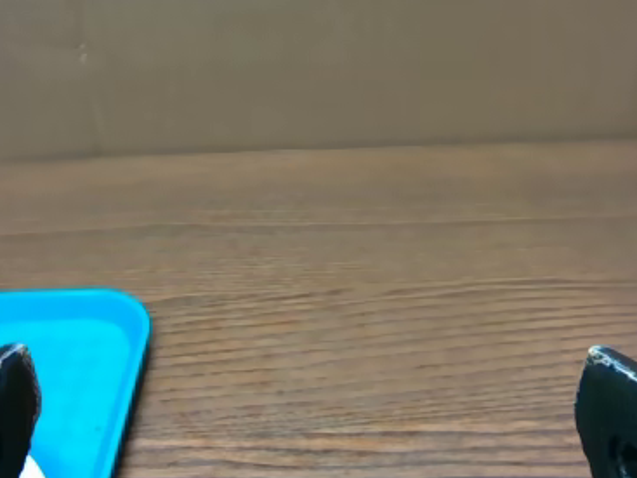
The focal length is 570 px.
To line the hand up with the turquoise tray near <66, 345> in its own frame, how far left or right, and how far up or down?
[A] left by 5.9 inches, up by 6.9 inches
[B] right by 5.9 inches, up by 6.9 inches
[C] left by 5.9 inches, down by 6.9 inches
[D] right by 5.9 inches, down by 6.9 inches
C
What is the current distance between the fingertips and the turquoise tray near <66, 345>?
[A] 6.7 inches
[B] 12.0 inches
B
